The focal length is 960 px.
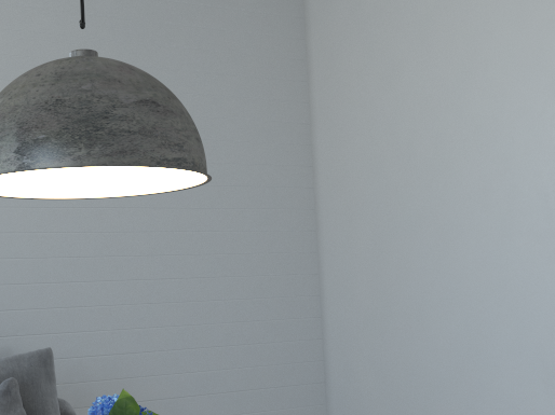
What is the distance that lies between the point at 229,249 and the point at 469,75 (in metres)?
1.87

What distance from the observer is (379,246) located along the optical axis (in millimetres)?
6017

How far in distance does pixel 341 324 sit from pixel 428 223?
3.49 feet

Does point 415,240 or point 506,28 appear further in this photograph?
point 415,240

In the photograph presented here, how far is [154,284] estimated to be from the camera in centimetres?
587

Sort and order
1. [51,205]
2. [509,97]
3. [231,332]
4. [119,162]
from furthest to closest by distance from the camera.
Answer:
[231,332] > [51,205] > [509,97] > [119,162]

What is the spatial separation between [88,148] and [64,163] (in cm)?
6

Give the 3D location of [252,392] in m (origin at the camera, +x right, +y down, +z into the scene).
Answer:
(-0.16, 1.21, 6.16)

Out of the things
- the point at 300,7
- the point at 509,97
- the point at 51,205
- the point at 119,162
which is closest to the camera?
the point at 119,162

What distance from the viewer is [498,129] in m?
5.21

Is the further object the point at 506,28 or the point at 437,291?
the point at 437,291

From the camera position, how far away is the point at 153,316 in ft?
19.2

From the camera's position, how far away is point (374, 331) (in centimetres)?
605

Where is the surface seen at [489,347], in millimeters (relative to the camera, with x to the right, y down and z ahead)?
(1148, 763, 5227)

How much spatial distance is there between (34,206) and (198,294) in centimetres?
119

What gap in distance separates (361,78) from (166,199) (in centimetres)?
146

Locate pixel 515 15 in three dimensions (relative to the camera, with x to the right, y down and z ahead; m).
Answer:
(1.23, -0.99, 5.12)

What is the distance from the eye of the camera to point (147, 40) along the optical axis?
6043 mm

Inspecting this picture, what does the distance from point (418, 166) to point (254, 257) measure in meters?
1.26

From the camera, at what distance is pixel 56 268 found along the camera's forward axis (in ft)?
18.2

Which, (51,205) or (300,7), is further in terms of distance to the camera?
(300,7)

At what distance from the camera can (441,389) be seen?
554 centimetres

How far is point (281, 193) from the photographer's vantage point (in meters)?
6.46
